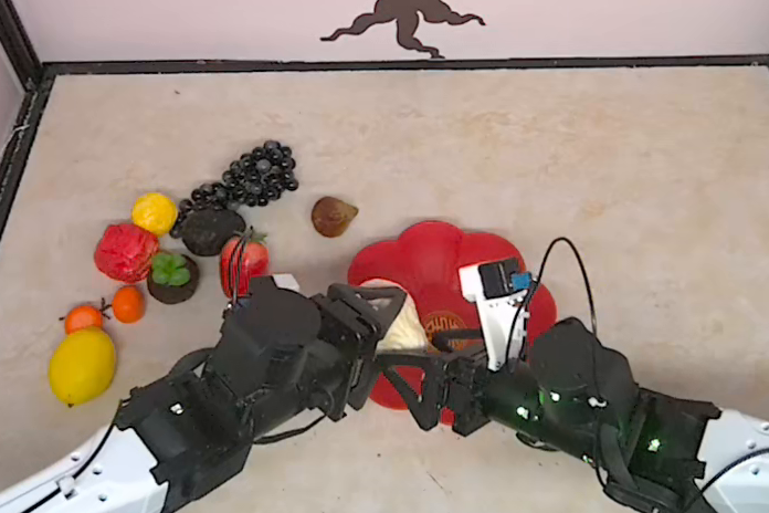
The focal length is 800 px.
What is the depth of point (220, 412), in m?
0.61
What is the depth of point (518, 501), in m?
0.83
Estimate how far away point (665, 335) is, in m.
0.95
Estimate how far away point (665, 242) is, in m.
1.03
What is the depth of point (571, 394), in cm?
58.5
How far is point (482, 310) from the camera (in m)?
0.70
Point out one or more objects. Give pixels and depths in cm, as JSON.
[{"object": "yellow lemon", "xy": [82, 363], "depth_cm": 88.8}, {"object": "brown green fig", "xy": [329, 216], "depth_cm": 101.6}, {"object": "dark grape bunch", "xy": [266, 174], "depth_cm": 105.8}, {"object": "small yellow fruit", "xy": [155, 211], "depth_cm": 101.1}]
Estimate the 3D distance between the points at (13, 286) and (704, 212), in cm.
89.9
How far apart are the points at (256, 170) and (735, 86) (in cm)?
73.6
